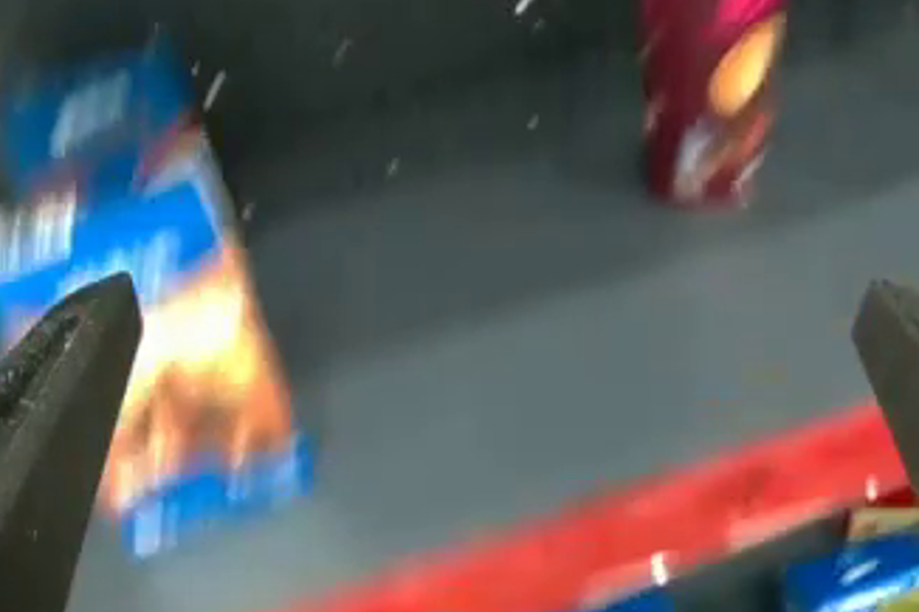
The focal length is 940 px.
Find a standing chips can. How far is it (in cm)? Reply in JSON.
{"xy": [723, 12], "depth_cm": 41.9}
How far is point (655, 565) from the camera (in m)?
0.370
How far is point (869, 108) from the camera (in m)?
0.544
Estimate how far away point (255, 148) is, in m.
0.524
